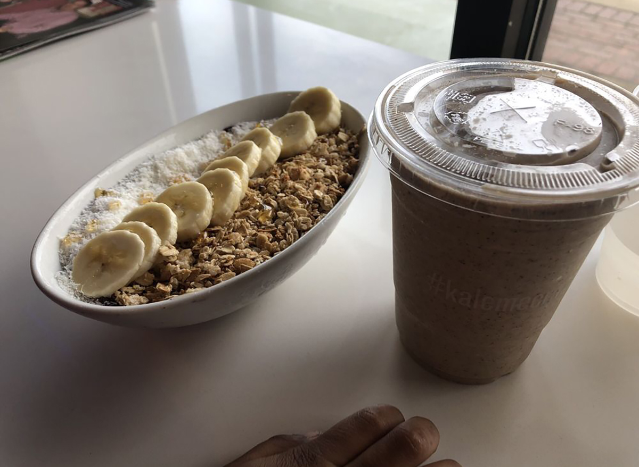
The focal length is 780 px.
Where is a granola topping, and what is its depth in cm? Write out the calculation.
Pixel: (253, 222)
Endpoints: (104, 302), (357, 151)
Apparent size = sqrt((357 - 104)^2 + (302 - 151)^2) = 295 px
Actual size: about 15.3 cm
Distance = focal length * actual size / apparent size = 780 * 15.3 / 295 = 40.5 cm
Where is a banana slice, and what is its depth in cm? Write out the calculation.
Pixel: (108, 263)
Endpoints: (78, 285), (139, 238)
Apparent size = sqrt((139 - 78)^2 + (285 - 238)^2) = 77 px
Actual size: about 3.7 cm
Distance = focal length * actual size / apparent size = 780 * 3.7 / 77 = 37.5 cm
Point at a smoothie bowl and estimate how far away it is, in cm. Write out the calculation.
Pixel: (205, 213)
Endpoints: (47, 294), (363, 131)
Apparent size = sqrt((363 - 47)^2 + (294 - 131)^2) = 356 px
Actual size: about 18.5 cm
Distance = focal length * actual size / apparent size = 780 * 18.5 / 356 = 40.5 cm
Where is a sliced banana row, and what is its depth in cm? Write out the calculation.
Pixel: (200, 197)
Endpoints: (79, 284), (338, 99)
Apparent size = sqrt((338 - 79)^2 + (284 - 99)^2) = 318 px
Actual size: about 16.5 cm
Distance = focal length * actual size / apparent size = 780 * 16.5 / 318 = 40.5 cm
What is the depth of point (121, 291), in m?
0.370
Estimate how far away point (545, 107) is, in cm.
33.4
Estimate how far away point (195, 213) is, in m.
0.401
